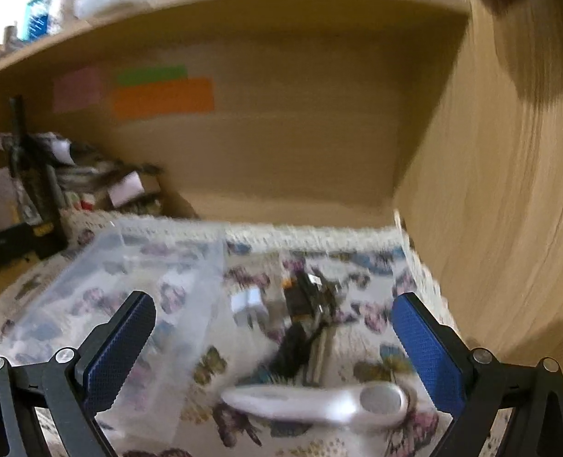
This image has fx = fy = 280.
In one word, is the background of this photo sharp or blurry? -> Blurry
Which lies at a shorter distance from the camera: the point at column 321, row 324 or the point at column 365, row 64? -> The point at column 321, row 324.
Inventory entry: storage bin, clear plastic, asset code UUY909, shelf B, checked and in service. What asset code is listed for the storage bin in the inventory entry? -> The storage bin's asset code is UUY909.
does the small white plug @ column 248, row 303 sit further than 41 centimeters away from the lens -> No.
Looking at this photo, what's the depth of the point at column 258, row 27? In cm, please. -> 31.7 centimeters.
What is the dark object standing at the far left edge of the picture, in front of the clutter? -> A dark bottle
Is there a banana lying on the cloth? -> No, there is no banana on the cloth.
